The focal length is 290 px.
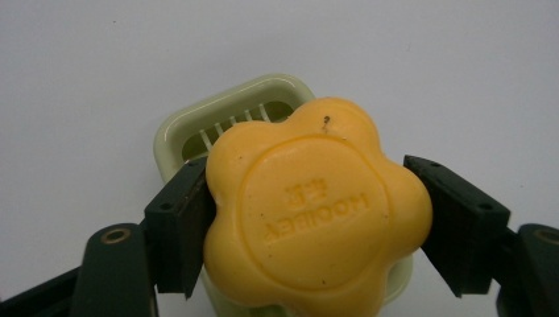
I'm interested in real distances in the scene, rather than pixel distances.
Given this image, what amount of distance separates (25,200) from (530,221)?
11.02 inches

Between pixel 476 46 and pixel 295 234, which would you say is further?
pixel 476 46

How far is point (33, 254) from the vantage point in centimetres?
14.7

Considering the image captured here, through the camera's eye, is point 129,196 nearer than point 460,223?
No

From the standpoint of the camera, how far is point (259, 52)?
7.75 inches

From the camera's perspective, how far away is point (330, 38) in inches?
7.95

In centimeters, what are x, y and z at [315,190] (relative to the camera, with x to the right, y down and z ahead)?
(0.8, 0.7, 6.6)

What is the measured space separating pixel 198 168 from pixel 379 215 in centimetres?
5.3

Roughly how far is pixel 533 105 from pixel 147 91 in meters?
0.251

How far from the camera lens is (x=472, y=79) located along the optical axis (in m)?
0.191

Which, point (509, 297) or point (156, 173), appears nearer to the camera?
point (509, 297)

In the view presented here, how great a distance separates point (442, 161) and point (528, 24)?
0.456ft

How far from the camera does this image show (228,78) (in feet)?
0.618

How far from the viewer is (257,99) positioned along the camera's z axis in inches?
6.04

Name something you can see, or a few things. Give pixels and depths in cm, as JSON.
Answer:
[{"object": "flower-shaped orange soap", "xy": [313, 213], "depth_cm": 6.6}]

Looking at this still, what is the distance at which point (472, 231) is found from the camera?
66 mm

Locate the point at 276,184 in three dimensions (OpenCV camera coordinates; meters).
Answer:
(-0.001, 0.006, 0.066)

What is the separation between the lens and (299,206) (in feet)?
0.216
